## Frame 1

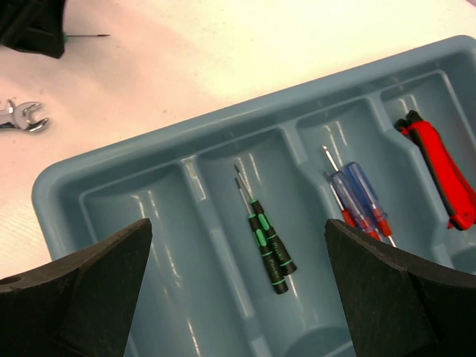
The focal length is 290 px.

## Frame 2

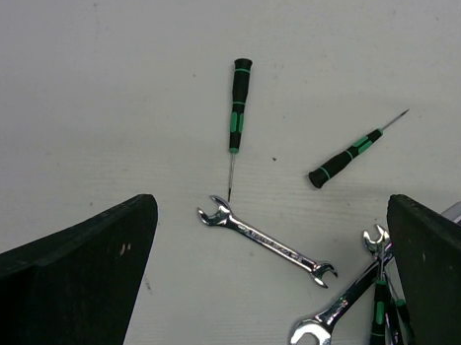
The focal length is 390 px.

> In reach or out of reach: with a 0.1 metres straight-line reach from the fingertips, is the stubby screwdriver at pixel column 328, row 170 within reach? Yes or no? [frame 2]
No
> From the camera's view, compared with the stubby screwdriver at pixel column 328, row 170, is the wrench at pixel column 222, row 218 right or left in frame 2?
Left
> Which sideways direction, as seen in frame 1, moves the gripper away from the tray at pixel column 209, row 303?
Right
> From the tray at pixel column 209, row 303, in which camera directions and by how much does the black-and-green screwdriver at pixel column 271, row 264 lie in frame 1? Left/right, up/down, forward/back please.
0.071 metres to the right, 0.041 metres up, 0.009 metres forward
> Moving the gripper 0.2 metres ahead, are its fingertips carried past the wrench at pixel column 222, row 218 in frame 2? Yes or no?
Yes
